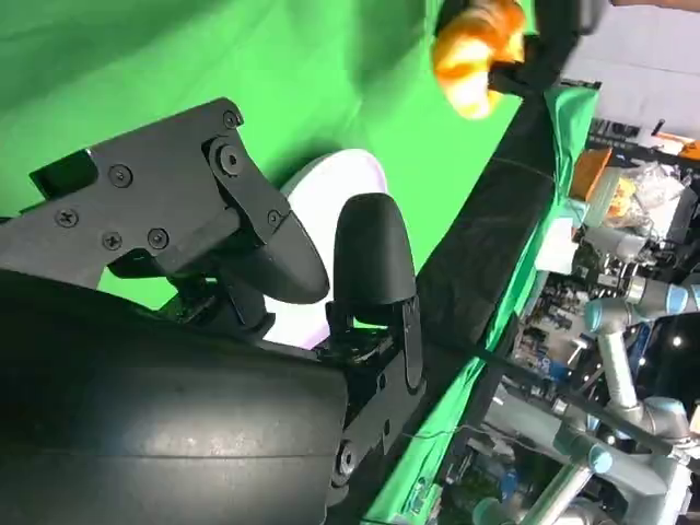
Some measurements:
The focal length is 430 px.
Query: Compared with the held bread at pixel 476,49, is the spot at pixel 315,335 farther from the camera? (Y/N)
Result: Y
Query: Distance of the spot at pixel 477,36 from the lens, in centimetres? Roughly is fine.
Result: approx. 30 centimetres
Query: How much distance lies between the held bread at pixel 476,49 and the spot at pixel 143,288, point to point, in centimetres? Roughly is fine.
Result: approx. 27 centimetres
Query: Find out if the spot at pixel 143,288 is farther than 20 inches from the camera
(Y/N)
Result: N
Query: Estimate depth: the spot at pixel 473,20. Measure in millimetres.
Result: approx. 300 millimetres
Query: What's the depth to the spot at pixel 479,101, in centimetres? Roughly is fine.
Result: approx. 32 centimetres
